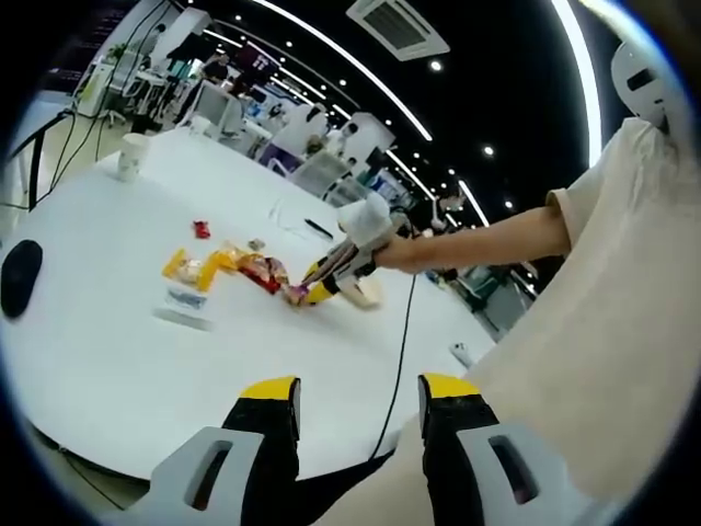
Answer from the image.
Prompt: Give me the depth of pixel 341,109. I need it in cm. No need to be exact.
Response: roughly 483 cm

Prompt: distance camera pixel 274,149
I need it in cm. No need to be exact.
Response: roughly 208 cm

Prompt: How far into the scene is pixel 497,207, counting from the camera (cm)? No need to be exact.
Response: roughly 429 cm

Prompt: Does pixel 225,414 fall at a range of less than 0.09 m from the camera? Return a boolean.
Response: false

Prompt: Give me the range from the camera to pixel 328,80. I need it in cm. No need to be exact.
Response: roughly 411 cm

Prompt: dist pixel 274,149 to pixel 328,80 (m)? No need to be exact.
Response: roughly 3.78 m

